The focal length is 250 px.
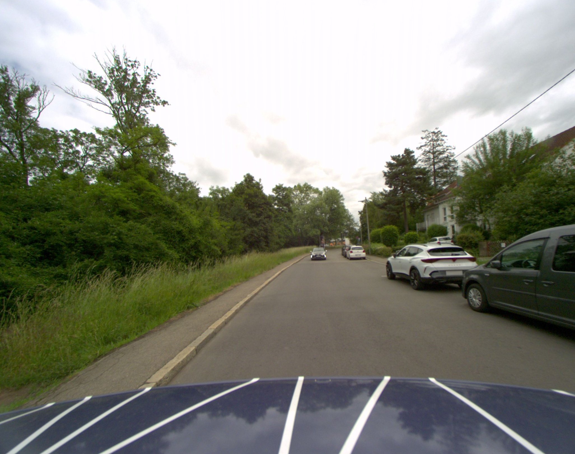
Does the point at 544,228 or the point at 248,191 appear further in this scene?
the point at 248,191

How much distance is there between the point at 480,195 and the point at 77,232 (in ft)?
101

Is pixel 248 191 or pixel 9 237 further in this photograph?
pixel 248 191

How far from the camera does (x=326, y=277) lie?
12.5 metres

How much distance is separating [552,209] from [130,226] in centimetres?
1697

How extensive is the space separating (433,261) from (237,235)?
16.6 metres

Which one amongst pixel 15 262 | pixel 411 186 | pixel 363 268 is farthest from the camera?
pixel 411 186

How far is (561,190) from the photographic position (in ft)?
29.7

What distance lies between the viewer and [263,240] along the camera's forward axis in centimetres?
2920

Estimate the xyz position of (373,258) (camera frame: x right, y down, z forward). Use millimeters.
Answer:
(8492, 3132, 24393)

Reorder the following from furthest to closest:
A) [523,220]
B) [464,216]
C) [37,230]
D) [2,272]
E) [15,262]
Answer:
1. [464,216]
2. [523,220]
3. [37,230]
4. [15,262]
5. [2,272]

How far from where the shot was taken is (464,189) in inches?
1007

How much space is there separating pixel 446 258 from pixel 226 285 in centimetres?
861

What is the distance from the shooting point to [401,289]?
330 inches

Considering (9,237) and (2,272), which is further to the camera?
(9,237)

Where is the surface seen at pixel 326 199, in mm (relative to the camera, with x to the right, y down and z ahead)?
(12401, -8336, 78770)

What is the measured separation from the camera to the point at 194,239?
44.7ft

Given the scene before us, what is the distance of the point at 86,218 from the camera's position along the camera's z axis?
10.9 metres

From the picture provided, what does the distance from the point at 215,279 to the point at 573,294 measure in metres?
9.07

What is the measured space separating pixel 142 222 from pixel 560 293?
14977 millimetres

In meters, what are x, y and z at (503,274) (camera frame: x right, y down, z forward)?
(4.00, 0.88, 4.43)

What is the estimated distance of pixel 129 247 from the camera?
34.2 feet

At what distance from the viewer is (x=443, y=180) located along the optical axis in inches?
2002
